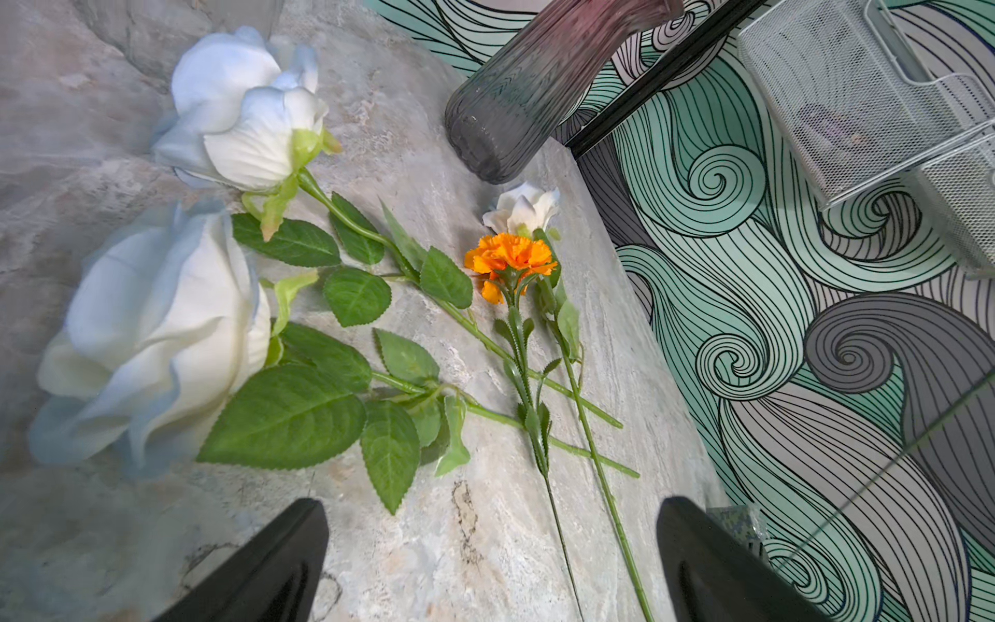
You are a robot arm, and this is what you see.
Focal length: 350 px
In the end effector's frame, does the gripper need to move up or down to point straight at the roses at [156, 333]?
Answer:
Up.
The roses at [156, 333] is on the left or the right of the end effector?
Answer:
Left.
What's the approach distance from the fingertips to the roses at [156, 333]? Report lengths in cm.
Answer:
About 1.9 cm.
